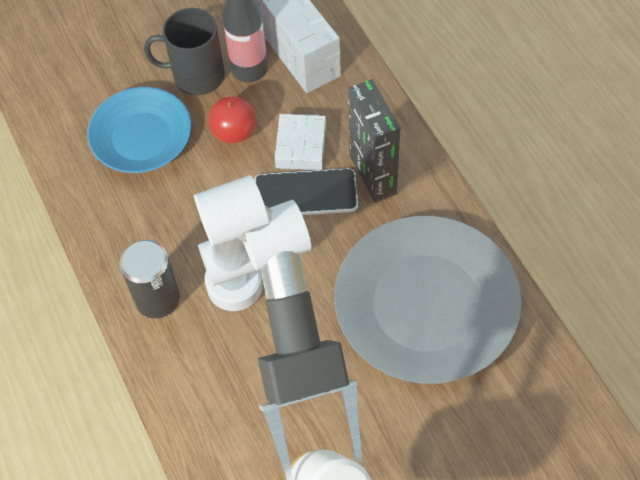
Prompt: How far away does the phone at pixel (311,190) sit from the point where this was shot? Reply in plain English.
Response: The camera is separated from the phone at pixel (311,190) by 1.69 meters.

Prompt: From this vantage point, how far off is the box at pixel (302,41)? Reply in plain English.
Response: In camera coordinates, the box at pixel (302,41) has a depth of 1.72 meters.

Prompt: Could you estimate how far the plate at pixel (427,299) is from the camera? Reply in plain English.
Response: Looking through the camera, the plate at pixel (427,299) is about 1.60 meters away.

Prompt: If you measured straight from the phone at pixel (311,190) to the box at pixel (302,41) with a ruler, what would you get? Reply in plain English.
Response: Straight-line distance, the phone at pixel (311,190) to the box at pixel (302,41): 0.23 meters.

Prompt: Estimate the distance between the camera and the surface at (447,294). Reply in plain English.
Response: Seen from the camera, the surface at (447,294) lies at a depth of 1.60 meters.

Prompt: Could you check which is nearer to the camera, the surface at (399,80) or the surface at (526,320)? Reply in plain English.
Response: Between the surface at (399,80) and the surface at (526,320), the lens is nearest to the surface at (526,320).

